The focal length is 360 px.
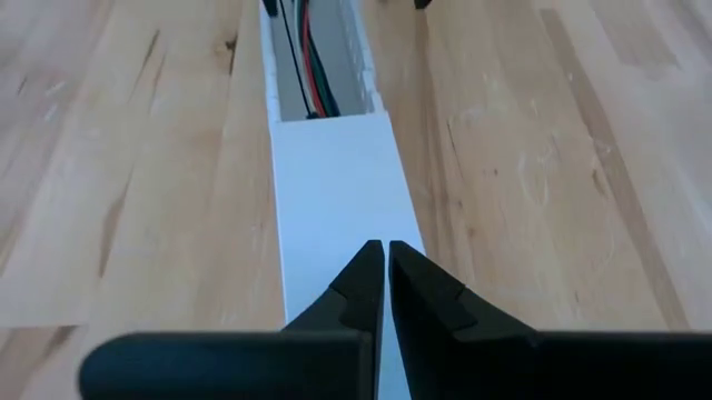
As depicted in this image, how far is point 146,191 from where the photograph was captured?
18.7 centimetres

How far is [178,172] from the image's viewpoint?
19.3 cm

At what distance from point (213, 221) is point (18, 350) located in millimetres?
92

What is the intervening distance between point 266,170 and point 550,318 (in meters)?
0.16

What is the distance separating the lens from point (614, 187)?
20.5 cm

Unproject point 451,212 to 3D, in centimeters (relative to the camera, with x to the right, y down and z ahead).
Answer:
(5.1, 0.7, 19.2)

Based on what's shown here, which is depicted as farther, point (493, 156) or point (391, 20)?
point (391, 20)

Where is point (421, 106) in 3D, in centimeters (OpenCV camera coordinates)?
(4.1, -5.8, 22.4)

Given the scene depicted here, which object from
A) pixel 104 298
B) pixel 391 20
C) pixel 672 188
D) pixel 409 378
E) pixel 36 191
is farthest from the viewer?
pixel 391 20

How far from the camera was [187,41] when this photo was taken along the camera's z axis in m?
0.24

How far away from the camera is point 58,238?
17.3 cm

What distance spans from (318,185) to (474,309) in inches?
3.29

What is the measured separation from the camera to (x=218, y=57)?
23.3cm

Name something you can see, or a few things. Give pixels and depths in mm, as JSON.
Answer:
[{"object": "white lid", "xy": [336, 206], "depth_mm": 133}]

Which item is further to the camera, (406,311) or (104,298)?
(104,298)

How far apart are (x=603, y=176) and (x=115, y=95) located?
0.29 metres

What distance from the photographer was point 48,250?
17.0 cm

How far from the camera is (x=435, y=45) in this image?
250 mm
